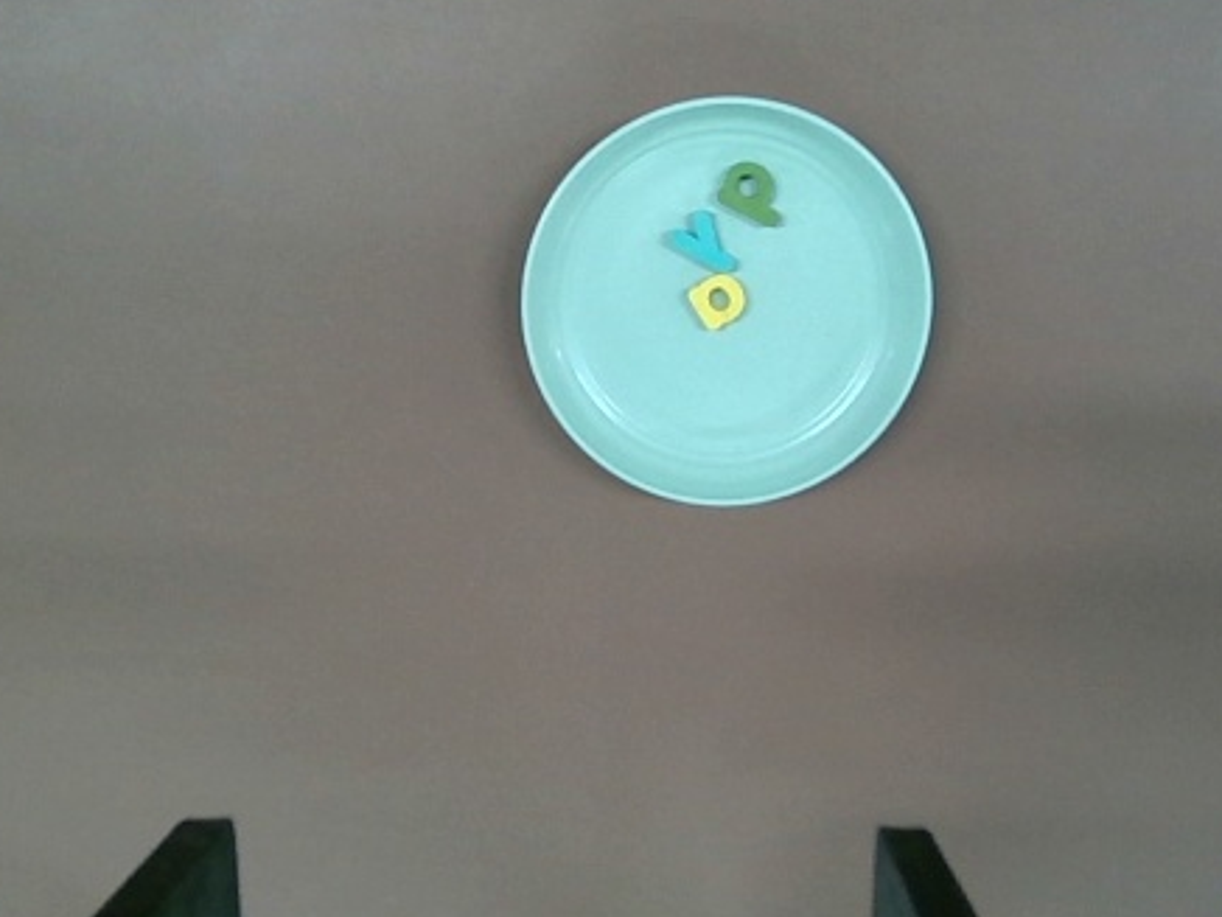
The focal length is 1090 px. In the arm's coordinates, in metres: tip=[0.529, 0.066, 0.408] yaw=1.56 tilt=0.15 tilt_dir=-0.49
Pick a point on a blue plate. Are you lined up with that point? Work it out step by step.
Blue plate: at (716, 382)
Going straight down, the gripper lands at: (661, 378)
Offset right in the picture ≈ 0.028 m
Offset up in the picture ≈ -0.002 m
Picture right, in the arm's axes = (cos(yaw), sin(yaw)) = (cos(1.56), sin(1.56)) = (0.011, 1.000)
Picture up, in the arm's axes = (-sin(yaw), cos(yaw)) = (-1.000, 0.011)
Move = offset right × picture right + offset up × picture up = 0.028 × (0.011, 1.000) + (-0.002) × (-1.000, 0.011) = (0.002, 0.028) m
Goal = tip + move = (0.529, 0.066) + (0.002, 0.028) = (0.531, 0.094) m
Length of the move = √(0.002² + 0.028²) = 0.028 m
Lined up (within 0.02 m)? 0.028 ≥ 0.02, so no
